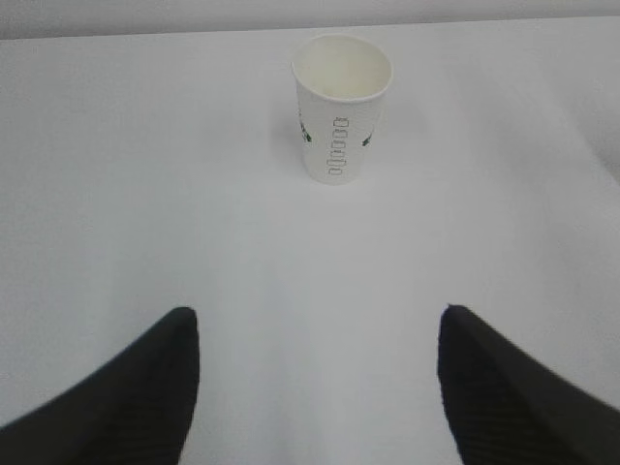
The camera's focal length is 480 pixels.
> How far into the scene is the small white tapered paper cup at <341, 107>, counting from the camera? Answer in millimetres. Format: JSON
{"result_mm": 372}
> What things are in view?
A white paper cup on a pale tabletop, with two dark gripper fingers at the bottom edge.
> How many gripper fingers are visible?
Two fingers.
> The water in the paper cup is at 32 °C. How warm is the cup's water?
32 °C.
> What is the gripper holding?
The gripper isn't holding or touching anything.
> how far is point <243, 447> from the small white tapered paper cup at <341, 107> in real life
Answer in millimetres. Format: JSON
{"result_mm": 255}
